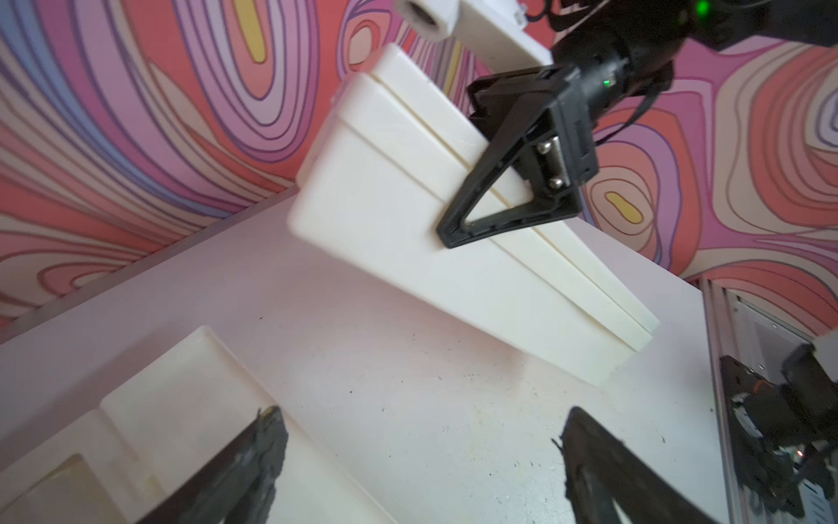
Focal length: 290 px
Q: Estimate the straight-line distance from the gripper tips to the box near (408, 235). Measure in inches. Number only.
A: 3.7
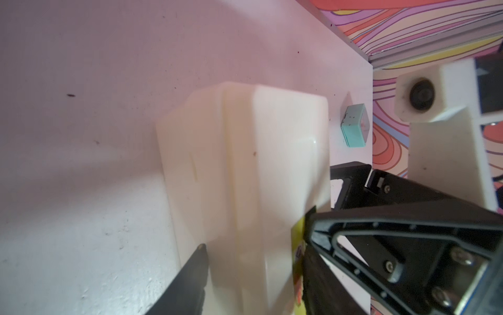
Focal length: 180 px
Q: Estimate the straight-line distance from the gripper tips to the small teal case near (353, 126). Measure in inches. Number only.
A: 12.3
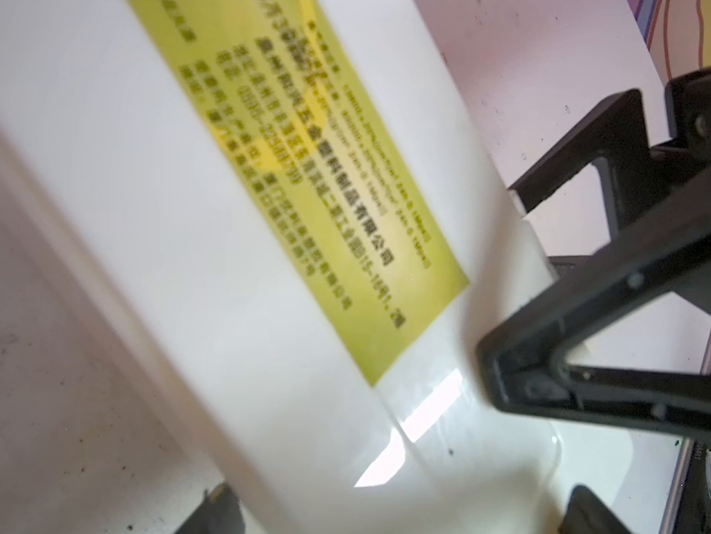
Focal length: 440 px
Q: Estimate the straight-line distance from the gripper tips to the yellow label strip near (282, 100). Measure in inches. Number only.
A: 3.2
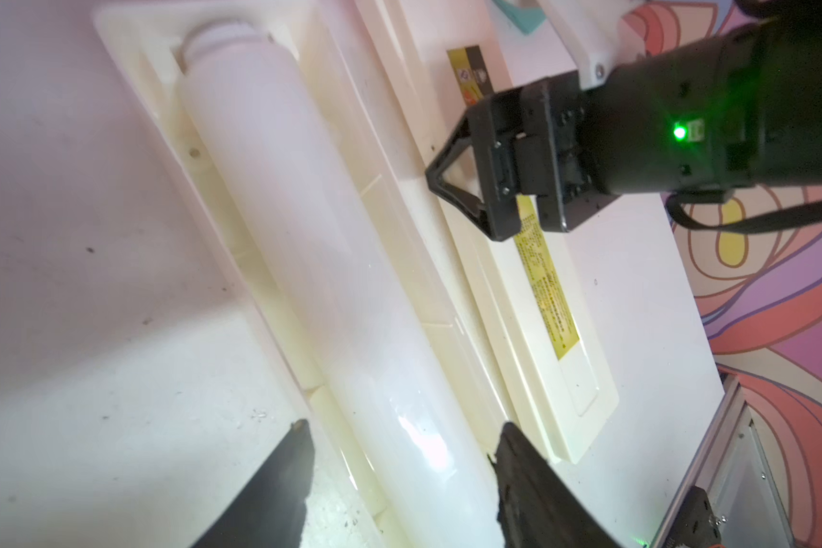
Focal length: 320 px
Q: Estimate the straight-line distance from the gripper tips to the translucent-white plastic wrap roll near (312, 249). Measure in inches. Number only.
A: 3.3
